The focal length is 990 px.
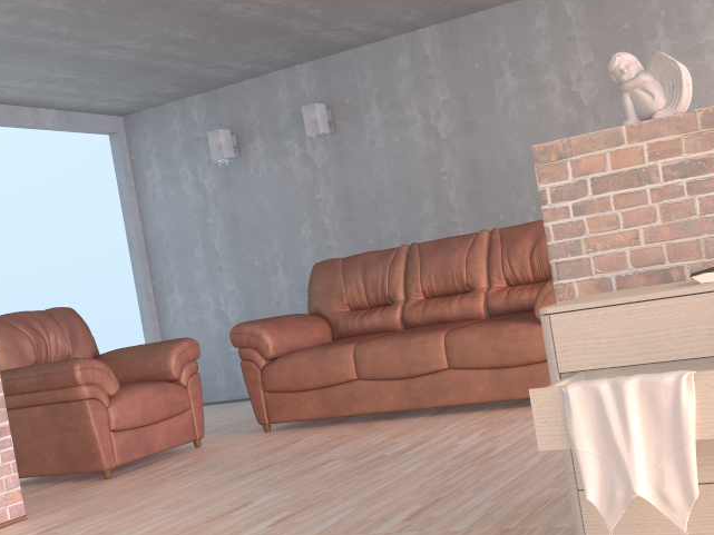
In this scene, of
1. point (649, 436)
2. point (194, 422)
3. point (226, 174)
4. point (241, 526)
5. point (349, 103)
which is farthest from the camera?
point (226, 174)

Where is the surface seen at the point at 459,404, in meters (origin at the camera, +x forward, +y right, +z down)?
(5.10, 0.53, 0.71)

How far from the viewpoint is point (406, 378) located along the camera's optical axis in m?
5.26

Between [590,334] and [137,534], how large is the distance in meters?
1.99

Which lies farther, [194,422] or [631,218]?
[194,422]

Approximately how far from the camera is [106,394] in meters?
5.06

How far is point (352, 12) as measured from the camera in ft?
20.8

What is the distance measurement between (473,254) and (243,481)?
2.19 m

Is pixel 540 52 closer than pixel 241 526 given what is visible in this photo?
No

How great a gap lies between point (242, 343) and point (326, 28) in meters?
2.24

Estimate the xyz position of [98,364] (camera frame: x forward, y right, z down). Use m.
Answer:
(5.04, -1.29, 0.49)

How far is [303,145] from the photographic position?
7.55 metres

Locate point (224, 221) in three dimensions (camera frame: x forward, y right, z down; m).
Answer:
(7.98, -1.05, -0.36)

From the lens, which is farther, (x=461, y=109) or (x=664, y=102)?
(x=461, y=109)

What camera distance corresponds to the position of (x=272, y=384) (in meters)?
5.67

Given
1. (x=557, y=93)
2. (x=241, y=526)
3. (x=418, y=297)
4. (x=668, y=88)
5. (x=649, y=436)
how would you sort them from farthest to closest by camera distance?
(x=557, y=93)
(x=418, y=297)
(x=241, y=526)
(x=668, y=88)
(x=649, y=436)

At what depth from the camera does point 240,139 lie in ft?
25.7

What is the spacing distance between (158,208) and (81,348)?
266 cm

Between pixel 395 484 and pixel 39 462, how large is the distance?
93.2 inches

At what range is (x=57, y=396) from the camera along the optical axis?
500 centimetres

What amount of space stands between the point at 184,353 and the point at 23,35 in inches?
80.1

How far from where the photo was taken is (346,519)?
3179 mm

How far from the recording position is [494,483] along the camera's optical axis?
3.33 metres
